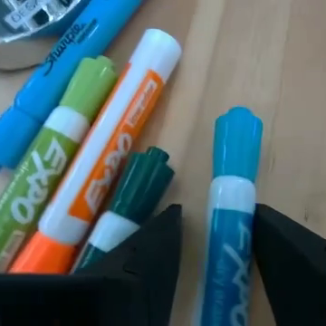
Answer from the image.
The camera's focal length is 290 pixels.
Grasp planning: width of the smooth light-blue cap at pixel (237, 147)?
1.4 cm

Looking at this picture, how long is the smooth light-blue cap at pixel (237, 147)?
2.2 cm

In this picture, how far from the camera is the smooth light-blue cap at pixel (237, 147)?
8.6 cm

